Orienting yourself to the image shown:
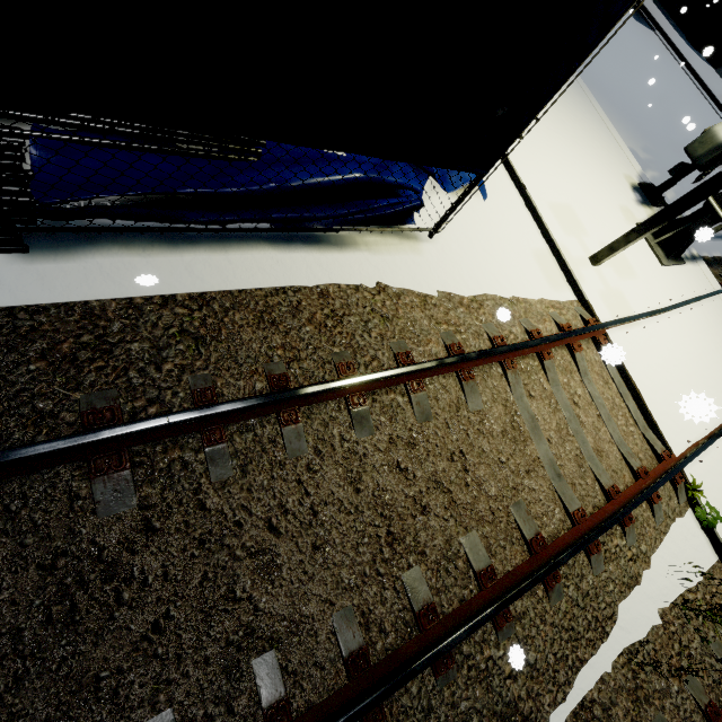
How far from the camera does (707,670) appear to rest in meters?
3.88

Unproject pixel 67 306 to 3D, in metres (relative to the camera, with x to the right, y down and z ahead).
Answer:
(-2.21, -0.41, 2.72)

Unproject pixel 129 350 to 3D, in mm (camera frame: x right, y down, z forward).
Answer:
(-1742, -81, 2713)

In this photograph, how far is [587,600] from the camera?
3.61 meters

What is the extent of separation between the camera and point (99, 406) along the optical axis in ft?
7.97

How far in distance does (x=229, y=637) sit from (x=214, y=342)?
81.7 inches

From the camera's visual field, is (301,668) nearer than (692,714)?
Yes

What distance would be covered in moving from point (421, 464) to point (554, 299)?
12.3ft

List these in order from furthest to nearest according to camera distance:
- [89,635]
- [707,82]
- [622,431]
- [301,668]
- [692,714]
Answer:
[707,82] → [622,431] → [692,714] → [301,668] → [89,635]

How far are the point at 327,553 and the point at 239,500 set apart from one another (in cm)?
77

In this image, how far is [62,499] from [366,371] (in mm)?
2372

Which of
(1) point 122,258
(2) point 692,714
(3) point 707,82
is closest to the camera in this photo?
(1) point 122,258

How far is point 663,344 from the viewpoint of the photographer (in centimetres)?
611

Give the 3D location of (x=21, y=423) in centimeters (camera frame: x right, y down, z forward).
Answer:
(-211, 39, 225)

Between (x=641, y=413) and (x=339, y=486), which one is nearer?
(x=339, y=486)

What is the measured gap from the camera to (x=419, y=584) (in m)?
2.89

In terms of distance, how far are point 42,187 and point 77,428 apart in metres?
1.98

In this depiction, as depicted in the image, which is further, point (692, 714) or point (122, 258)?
point (692, 714)

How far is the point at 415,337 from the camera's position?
3.91 metres

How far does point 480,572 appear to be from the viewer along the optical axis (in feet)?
10.2

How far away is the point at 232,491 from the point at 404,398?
1739mm

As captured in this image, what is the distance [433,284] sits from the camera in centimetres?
452

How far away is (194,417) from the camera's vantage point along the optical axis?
97.7 inches
